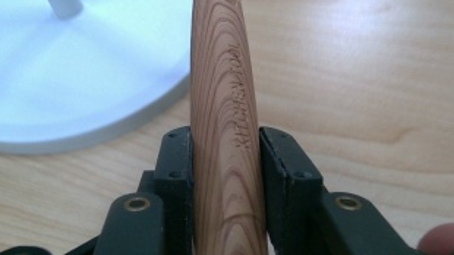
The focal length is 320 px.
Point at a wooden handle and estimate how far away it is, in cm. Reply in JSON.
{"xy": [230, 226], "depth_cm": 8.3}
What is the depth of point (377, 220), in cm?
6.6
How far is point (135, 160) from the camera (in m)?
0.17
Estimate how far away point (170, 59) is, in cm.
18.7
